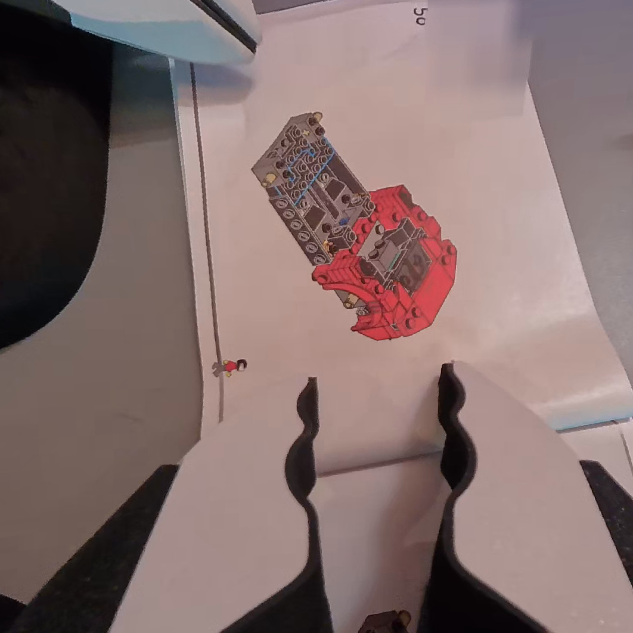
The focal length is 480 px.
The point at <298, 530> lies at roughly 7.4 centimetres from the camera.
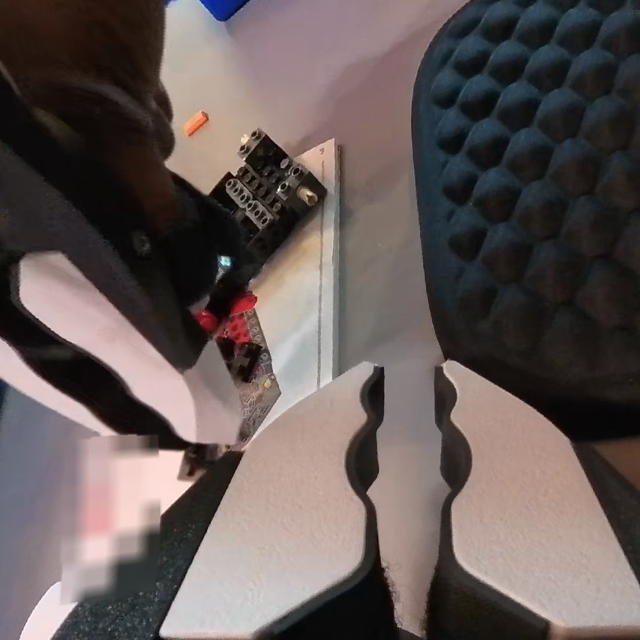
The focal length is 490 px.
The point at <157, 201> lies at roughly 14.1 centimetres from the camera.
